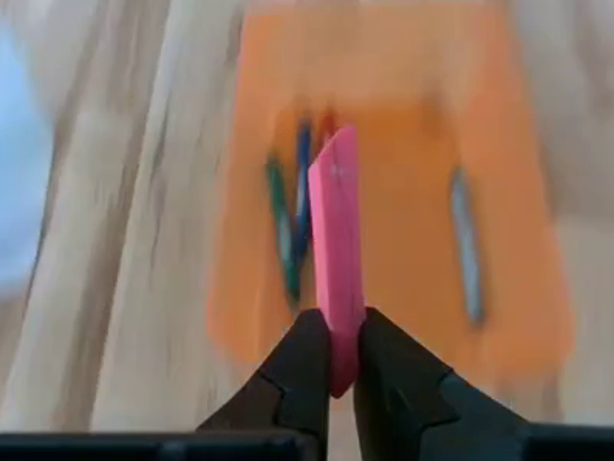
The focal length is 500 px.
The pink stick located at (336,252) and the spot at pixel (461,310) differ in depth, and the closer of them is the pink stick located at (336,252).
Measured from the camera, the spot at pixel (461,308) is 240 mm away.
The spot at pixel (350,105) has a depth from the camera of 298 mm.
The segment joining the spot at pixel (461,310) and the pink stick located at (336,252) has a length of 162 mm.
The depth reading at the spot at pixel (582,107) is 294 mm.
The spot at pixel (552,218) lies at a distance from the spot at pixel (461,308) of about 71 mm.
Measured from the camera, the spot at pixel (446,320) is 237 mm away.
